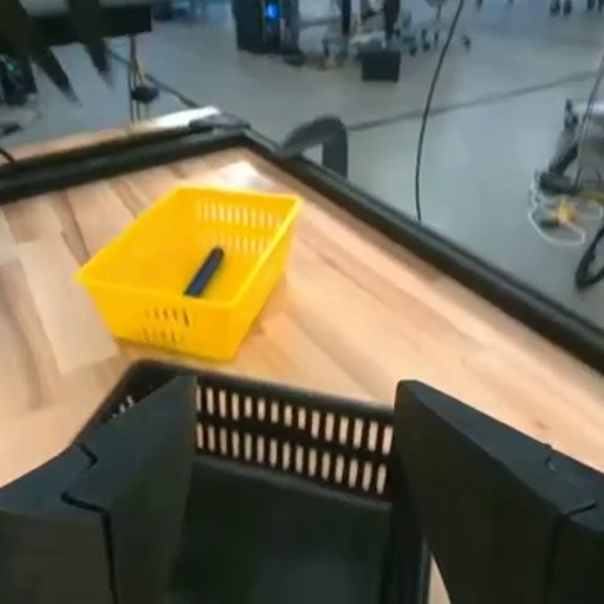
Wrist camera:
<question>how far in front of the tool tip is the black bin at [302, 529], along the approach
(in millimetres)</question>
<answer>112 mm</answer>
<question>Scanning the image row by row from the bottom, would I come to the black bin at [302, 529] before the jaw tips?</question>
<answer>yes</answer>
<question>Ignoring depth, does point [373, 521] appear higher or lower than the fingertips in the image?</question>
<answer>lower</answer>
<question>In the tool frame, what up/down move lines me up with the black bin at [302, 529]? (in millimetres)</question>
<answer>down 138 mm</answer>
